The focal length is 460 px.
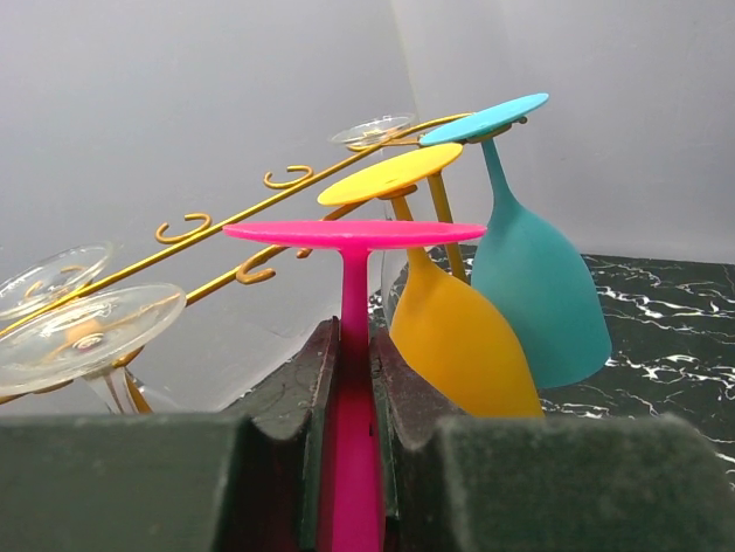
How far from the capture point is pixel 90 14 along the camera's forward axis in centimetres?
56.3

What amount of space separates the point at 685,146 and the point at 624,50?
15.2 centimetres

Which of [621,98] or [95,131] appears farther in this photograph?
[621,98]

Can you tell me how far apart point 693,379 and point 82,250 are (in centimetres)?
55.6

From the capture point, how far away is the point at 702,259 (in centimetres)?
67.2

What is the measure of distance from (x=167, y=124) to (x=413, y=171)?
54.6cm

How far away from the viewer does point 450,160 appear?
0.647 feet

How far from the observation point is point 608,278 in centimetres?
67.8

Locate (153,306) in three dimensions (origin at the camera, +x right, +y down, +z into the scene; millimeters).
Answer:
(-76, 11, 161)

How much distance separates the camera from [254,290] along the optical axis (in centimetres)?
74.3

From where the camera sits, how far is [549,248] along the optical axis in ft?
0.90

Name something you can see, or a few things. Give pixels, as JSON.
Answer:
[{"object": "hanging yellow glass", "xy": [463, 336]}]

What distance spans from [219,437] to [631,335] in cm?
62.3

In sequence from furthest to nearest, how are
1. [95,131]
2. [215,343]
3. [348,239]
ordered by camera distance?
[215,343], [95,131], [348,239]

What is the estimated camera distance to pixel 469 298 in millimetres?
245

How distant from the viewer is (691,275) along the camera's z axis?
2.042 ft

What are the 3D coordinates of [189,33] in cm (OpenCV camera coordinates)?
(-25.1, -34.2, 64.0)

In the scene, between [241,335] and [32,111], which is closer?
[32,111]
